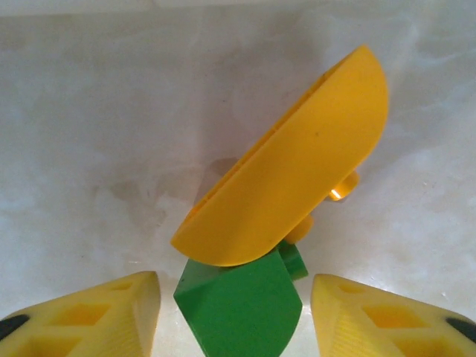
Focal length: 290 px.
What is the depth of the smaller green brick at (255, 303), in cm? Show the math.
Physical size ≈ 2.9 cm
Edges: (184, 317), (298, 295)
Apparent size = sqrt((298 - 184)^2 + (317 - 295)^2) = 116 px
Depth = focal length * physical size / apparent size = 290 * 2.9 / 116 = 7.2 cm
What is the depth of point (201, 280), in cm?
7.4
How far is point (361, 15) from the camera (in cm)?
9.1
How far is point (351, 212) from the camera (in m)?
0.101
